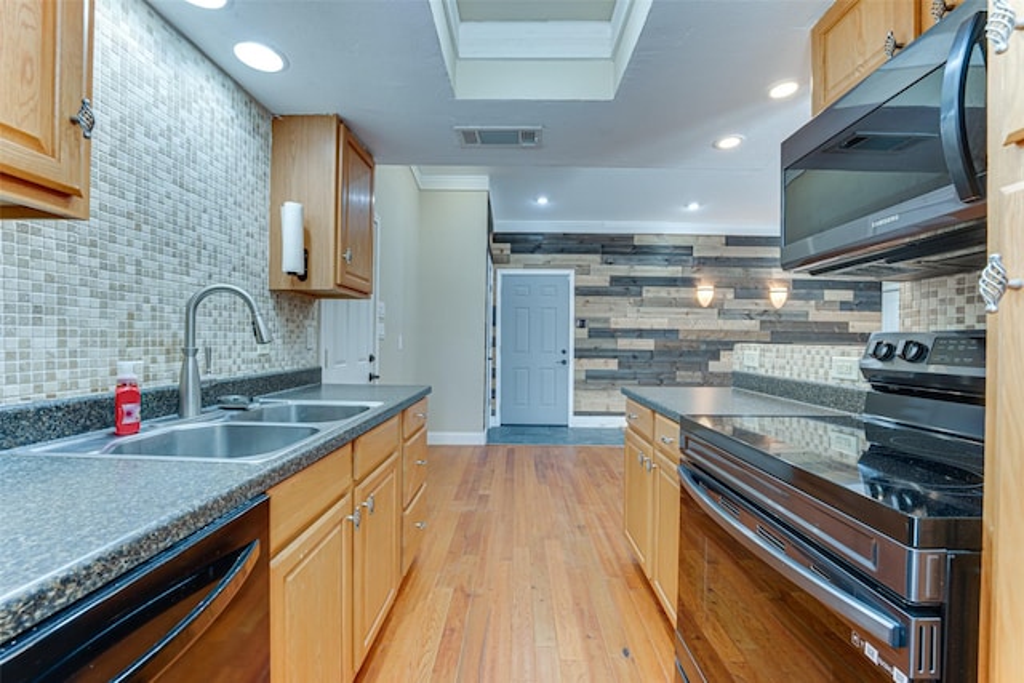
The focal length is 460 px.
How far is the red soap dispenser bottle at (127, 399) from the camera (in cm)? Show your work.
Endpoints: (127, 361), (127, 436)
Physical size ≈ 19.3 cm
Apparent size = 436 - 361 = 75 px
Distance = focal length · physical size / apparent size = 460 · 19.3 / 75 = 118.4 cm
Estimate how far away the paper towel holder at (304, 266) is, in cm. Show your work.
Endpoints: (307, 248), (286, 274)
Physical size ≈ 14.8 cm
Apparent size = √((307 - 286)² + (274 - 248)²) = 33 px
Distance = focal length · physical size / apparent size = 460 · 14.8 / 33 = 206.3 cm
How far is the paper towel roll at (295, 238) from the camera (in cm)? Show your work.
Endpoints: (292, 201), (293, 274)
Physical size ≈ 31.0 cm
Apparent size = √((293 - 292)² + (274 - 201)²) = 73 px
Distance = focal length · physical size / apparent size = 460 · 31.0 / 73 = 195.3 cm
